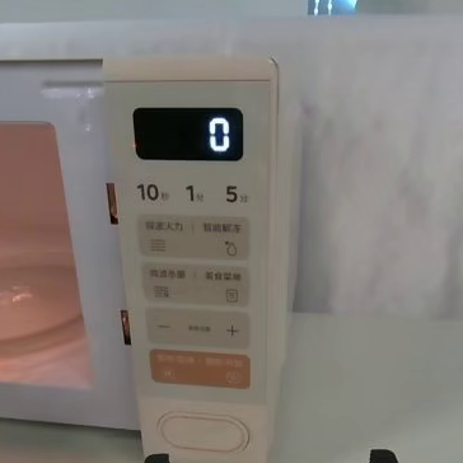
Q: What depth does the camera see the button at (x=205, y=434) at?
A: about 31.0 cm
